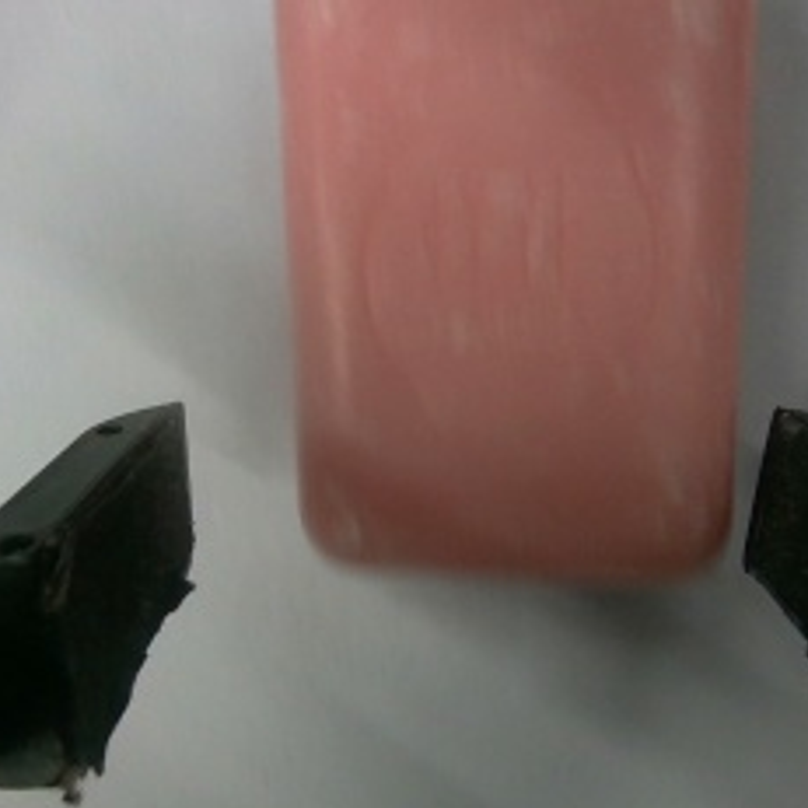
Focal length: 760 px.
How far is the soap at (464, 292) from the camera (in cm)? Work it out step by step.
Actual size ≈ 5.0 cm
Endpoints: (295, 292), (739, 292)
Size in the image = 739 − 295 = 444 px
Distance = focal length × actual size / size in the image = 760 × 5.0 / 444 = 8.6 cm
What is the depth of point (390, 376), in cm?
8.8
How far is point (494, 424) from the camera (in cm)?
8.6
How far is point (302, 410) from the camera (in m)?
0.094
